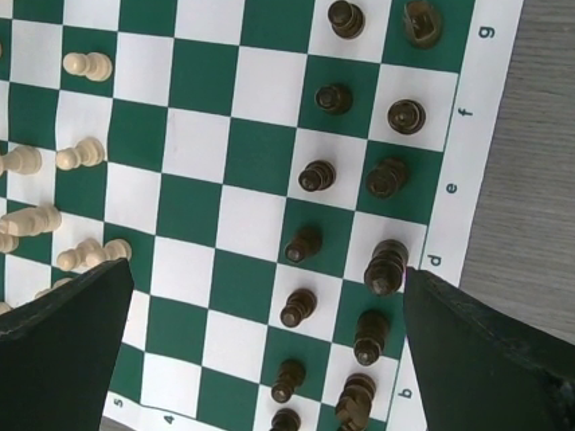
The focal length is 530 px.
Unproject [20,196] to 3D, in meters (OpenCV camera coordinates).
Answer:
(-0.170, -0.012, 0.329)

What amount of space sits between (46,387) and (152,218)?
0.698 feet

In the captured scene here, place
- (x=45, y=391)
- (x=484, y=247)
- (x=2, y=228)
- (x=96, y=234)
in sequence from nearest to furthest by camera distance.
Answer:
(x=45, y=391), (x=484, y=247), (x=2, y=228), (x=96, y=234)

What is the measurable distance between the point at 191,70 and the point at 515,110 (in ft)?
0.538

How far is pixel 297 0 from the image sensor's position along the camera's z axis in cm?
26.1

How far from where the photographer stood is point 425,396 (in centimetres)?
13.1

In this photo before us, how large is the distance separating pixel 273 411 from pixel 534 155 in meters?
0.196

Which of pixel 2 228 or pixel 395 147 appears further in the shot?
pixel 2 228

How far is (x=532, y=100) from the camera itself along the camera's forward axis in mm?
241

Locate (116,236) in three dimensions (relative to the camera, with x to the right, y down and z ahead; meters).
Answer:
(-0.103, 0.013, 0.313)

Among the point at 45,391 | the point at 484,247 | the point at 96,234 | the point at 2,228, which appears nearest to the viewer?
the point at 45,391

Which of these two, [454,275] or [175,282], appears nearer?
[454,275]

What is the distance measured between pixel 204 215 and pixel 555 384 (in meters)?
0.239

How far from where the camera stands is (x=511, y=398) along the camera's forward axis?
0.084 m

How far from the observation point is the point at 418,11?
0.213 m

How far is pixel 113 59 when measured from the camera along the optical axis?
29.4 centimetres

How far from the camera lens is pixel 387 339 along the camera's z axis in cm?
27.7

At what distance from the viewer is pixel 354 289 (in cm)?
27.8

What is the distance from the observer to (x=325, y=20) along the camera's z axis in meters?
0.259

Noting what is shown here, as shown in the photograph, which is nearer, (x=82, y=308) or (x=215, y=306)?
(x=82, y=308)

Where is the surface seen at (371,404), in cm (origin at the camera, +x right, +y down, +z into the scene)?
(4.3, 9.7, 27.0)

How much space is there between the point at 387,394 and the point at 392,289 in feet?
0.293

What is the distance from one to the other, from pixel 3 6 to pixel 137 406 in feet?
0.849
